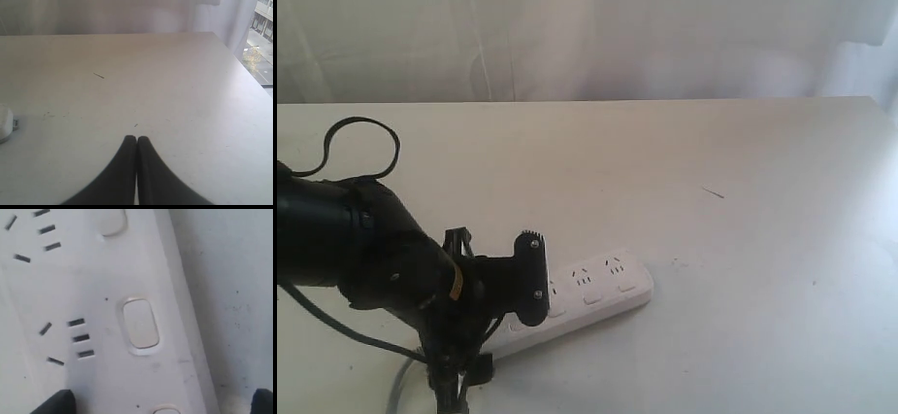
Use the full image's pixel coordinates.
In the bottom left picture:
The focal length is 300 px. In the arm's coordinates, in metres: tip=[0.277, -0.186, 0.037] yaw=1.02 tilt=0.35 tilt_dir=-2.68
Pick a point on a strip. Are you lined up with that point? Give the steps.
Strip: at (106, 375)
Spot straight below the gripper: (163, 411)
Error right in the image: about -0.021 m
Error up in the image: about 0.015 m
Image right, in the arm's axes = (cos(yaw), sin(yaw)) = (cos(1.02), sin(1.02)) = (0.523, 0.852)
Image up, in the arm's axes = (-sin(yaw), cos(yaw)) = (-0.852, 0.523)
Move = error right * image right + error up * image up = -0.021 * (0.523, 0.852) + 0.015 * (-0.852, 0.523) = (-0.024, -0.010) m
New position = tip + move = (0.277, -0.186) + (-0.024, -0.010) = (0.253, -0.196) m
Length of the move = sqrt((-0.024)^2 + (-0.010)^2) = 0.026 m
Lined up (within 0.02 m)? 0.026 >= 0.02, so no
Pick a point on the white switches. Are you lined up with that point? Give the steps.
White switches: at (141, 323)
Spot straight below the gripper: (163, 411)
Error right in the image: about -0.008 m
Error up in the image: about 0.035 m
Image right, in the arm's axes = (cos(yaw), sin(yaw)) = (cos(1.02), sin(1.02)) = (0.523, 0.852)
Image up, in the arm's axes = (-sin(yaw), cos(yaw)) = (-0.852, 0.523)
Move = error right * image right + error up * image up = -0.008 * (0.523, 0.852) + 0.035 * (-0.852, 0.523) = (-0.034, 0.011) m
New position = tip + move = (0.277, -0.186) + (-0.034, 0.011) = (0.243, -0.175) m
Length of the move = sqrt((-0.034)^2 + 0.011^2) = 0.036 m
Lined up (within 0.02 m)? 0.036 >= 0.02, so no
